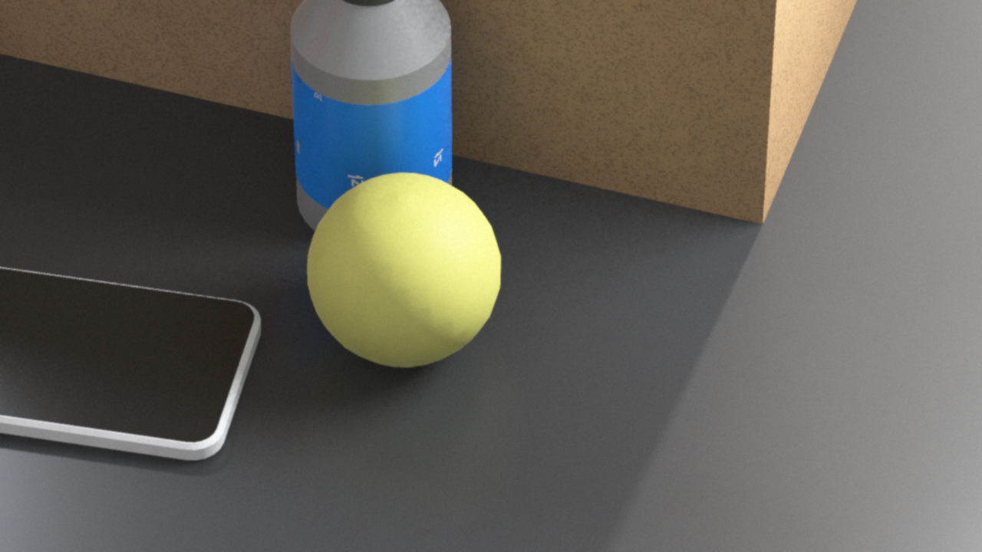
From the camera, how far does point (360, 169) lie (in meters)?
1.499

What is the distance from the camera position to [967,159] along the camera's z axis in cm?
156.1

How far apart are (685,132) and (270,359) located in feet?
0.556

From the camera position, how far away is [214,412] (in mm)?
1454

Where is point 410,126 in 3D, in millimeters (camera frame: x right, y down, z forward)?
(-28, -52, 1490)

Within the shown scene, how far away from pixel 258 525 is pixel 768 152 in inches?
9.19

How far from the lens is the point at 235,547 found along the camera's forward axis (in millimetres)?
1421

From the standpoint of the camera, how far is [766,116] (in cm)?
150.0

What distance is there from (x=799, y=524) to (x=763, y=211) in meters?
0.148

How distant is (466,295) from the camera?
1445 mm

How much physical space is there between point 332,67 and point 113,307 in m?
0.115

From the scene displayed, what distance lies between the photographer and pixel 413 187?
145.1 centimetres

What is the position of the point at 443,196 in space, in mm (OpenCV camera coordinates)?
(-16, -27, 1452)

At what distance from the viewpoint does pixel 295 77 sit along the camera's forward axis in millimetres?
1493

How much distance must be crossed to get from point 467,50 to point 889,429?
20.7cm

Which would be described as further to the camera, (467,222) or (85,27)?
(85,27)

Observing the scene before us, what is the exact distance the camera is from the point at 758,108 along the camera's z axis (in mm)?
1499

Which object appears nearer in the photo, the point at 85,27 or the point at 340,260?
the point at 340,260

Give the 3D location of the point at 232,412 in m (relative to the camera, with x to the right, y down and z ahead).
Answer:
(-0.088, 0.047, 1.462)

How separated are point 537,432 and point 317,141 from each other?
133 mm
